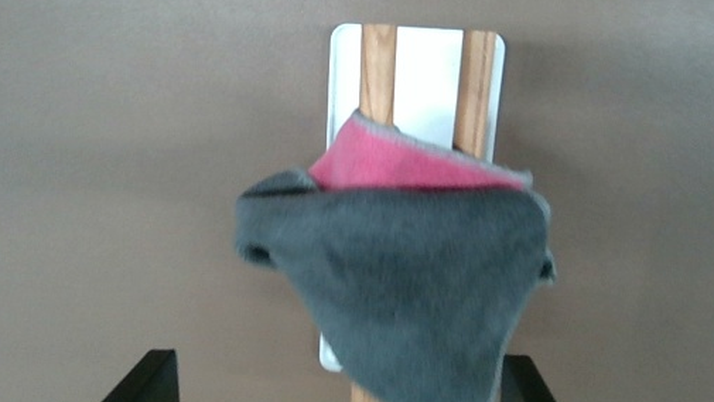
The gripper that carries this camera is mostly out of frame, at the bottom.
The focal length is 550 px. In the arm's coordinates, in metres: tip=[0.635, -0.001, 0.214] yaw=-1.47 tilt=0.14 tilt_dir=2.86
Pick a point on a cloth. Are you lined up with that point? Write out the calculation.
Cloth: pixel (417, 273)
Where the gripper would land: (360, 291)
Offset right in the picture ≈ 0.025 m
Offset up in the picture ≈ 0.008 m
Picture right, in the arm's axes = (cos(yaw), sin(yaw)) = (cos(-1.47), sin(-1.47)) = (0.101, -0.995)
Picture up, in the arm's axes = (-sin(yaw), cos(yaw)) = (0.995, 0.101)
Move = offset right × picture right + offset up × picture up = 0.025 × (0.101, -0.995) + 0.008 × (0.995, 0.101) = (0.010, -0.024) m
New position = tip + move = (0.635, -0.001) + (0.010, -0.024) = (0.645, -0.025) m
Length of the move = √(0.010² + (-0.024)²) = 0.026 m
Lined up (within 0.02 m)? 0.026 ≥ 0.02, so no
